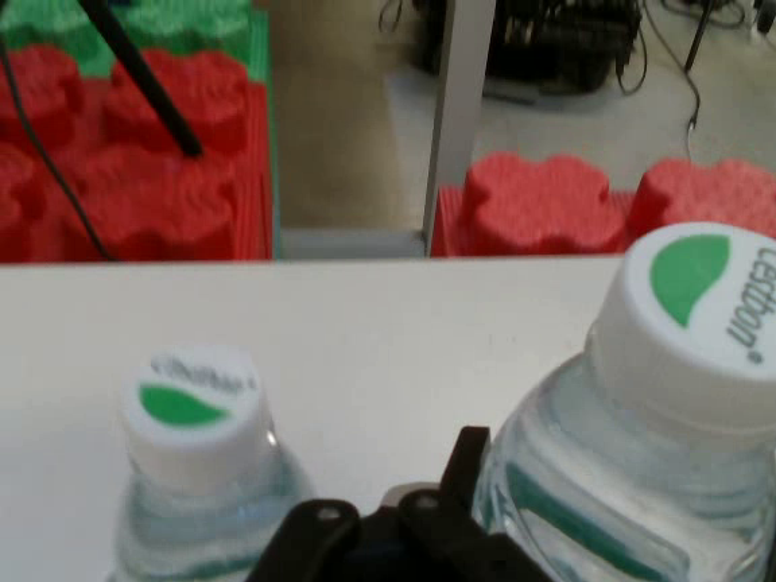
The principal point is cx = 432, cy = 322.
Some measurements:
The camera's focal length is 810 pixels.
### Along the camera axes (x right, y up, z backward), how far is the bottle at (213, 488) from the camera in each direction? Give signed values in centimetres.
(-5.0, -3.8, -18.6)

